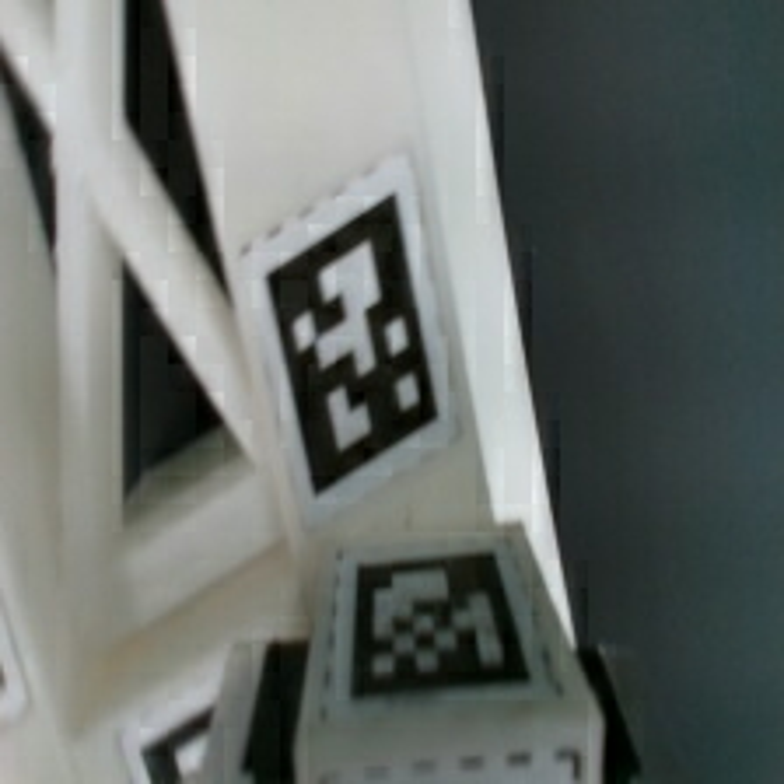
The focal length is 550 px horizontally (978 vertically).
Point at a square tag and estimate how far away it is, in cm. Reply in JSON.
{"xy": [344, 299], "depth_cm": 8.2}
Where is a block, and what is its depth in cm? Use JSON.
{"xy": [477, 680], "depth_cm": 6.2}
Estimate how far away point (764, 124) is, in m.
0.175
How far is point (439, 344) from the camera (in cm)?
8.4
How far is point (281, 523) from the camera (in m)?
0.095
